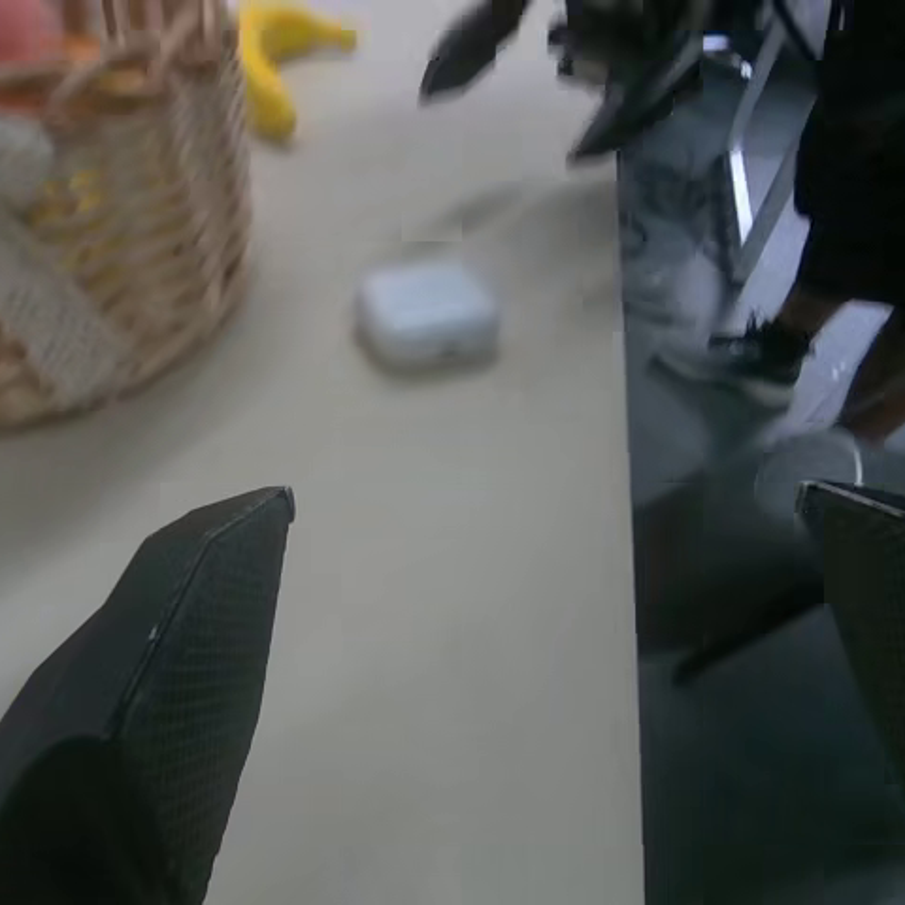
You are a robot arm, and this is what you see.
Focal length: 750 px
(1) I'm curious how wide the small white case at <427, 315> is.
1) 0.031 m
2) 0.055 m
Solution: 2) 0.055 m
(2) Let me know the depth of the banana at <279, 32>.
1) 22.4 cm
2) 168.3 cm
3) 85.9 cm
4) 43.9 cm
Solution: 4) 43.9 cm
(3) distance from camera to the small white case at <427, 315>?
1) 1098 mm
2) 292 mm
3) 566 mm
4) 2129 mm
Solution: 2) 292 mm
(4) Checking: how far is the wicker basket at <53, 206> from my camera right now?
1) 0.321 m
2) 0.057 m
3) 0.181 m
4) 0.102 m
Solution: 3) 0.181 m
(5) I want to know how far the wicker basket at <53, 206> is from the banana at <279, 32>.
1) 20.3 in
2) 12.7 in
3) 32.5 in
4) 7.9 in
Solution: 2) 12.7 in
